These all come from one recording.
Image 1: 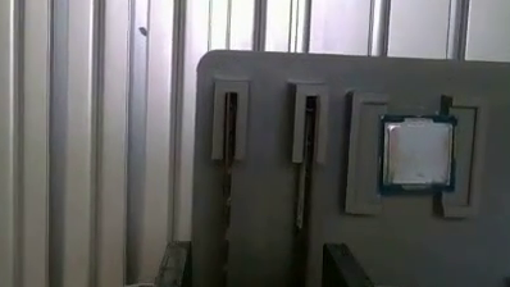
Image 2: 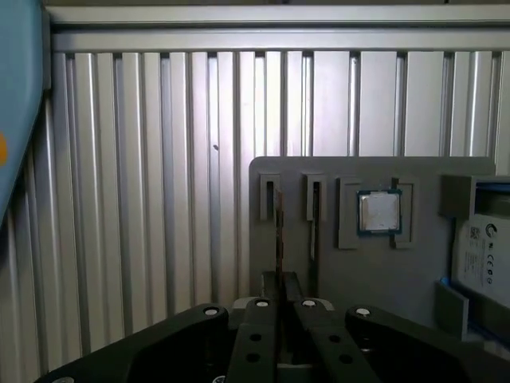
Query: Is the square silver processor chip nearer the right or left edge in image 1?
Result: right
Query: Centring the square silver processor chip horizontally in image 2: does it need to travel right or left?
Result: left
